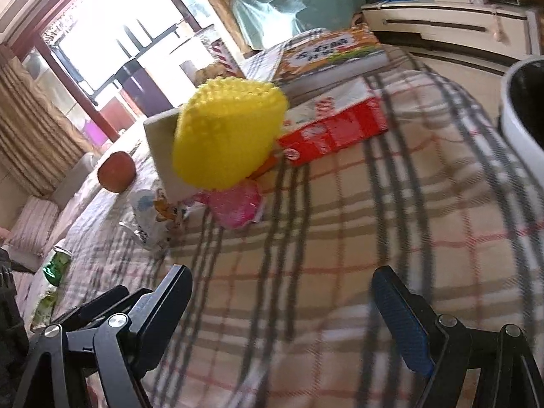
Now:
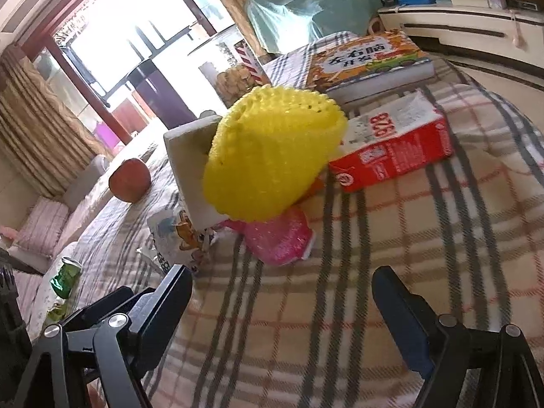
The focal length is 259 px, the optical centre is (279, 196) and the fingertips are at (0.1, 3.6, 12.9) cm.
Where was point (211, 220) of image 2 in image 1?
[181, 193]
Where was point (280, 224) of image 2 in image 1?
[237, 194]
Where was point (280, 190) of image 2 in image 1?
[232, 161]
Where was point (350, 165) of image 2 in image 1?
[293, 141]
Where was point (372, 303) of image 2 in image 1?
[308, 254]
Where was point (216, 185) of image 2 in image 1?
[181, 160]
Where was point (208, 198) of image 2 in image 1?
[176, 172]
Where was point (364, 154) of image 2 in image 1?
[306, 131]
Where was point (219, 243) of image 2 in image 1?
[191, 216]
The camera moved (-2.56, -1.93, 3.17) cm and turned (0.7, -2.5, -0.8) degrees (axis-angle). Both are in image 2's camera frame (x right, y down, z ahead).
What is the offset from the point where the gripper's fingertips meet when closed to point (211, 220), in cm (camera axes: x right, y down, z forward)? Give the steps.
Match in image 1: (181, 193)
Lens distortion: small
Corrected for the turn = (181, 193) rotated by (-0.7, 2.5, 0.8) degrees = (194, 195)
Parallax in y = 195 - 220 = -25 px
Pixels from centre = 195 - 196 = -1 px
Depth = (focal length * move down - pixels from centre * move ahead) / parallax = (259 * (-1.93) - (-1) * 3.17) / (-25) = (-499.87 - (-3.17)) / (-25) = -496.7 / (-25) = 19.9 cm
Right of the camera ≈ -5.4 cm
Down from the camera ≈ 1.8 cm
Offset = (right, down, depth) - fingertips = (-5.4, 1.8, 19.9) - (0.1, 3.6, 12.9) = (-5.5, -1.8, 7.0) cm
Between the fingers? no
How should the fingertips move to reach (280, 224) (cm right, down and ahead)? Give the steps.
Match in image 1: (237, 194)
Lens distortion: small
Corrected for the turn = (237, 194) rotated by (-0.7, 2.5, 0.8) degrees = (249, 197)
Parallax in x = 249 - 280 = -31 px
Pixels from centre = 249 - 279 = -30 px
Depth = (focal length * move right - pixels from centre * move ahead) / parallax = (259 * (-2.56) - (-30) * 3.17) / (-31) = (-663.04 - (-95.1)) / (-31) = -567.94 / (-31) = 18.3 cm
Right of the camera = (x - centre x) * depth / focal length = (280 - 279) * 18.3 / 259 = 0.1 cm
Down from the camera = (y - centre y) * depth / focal length = (224 - 196) * 18.3 / 259 = 2.0 cm
Offset = (right, down, depth) - fingertips = (0.1, 2.0, 18.3) - (0.1, 3.6, 12.9) = (0.0, -1.6, 5.4) cm
Between the fingers? no
